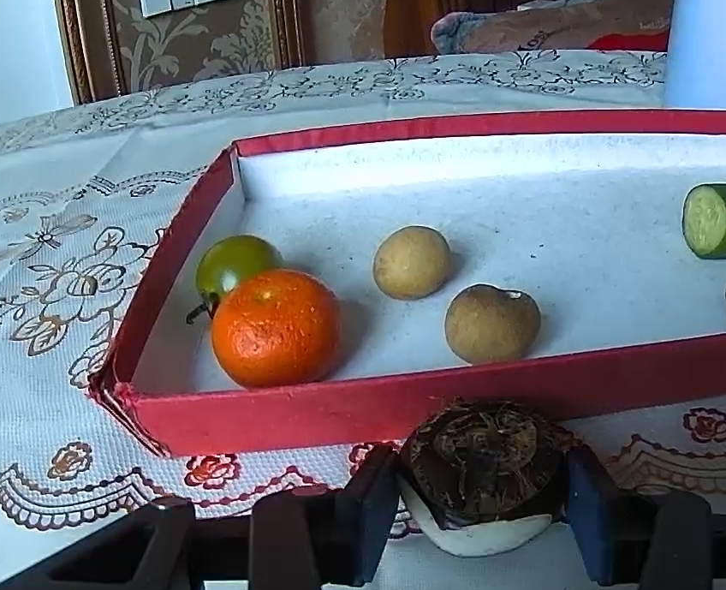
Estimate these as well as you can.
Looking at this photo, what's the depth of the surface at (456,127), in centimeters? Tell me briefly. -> It's roughly 32.5 centimetres from the lens.
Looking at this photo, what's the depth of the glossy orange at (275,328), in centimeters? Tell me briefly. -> It's roughly 19.8 centimetres from the lens.
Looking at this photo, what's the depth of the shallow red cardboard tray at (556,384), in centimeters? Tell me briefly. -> It's roughly 17.2 centimetres from the lens.
